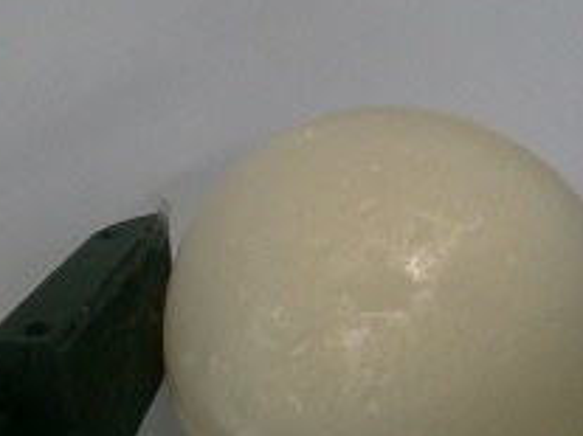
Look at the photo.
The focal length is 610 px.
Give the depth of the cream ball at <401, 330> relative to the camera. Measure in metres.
0.067
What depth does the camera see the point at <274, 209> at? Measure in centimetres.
7.7
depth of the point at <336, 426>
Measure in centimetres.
6.5
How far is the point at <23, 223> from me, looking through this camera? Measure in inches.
4.9
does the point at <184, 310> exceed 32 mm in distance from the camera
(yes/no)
Yes.
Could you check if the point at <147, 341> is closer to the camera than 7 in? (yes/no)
Yes.
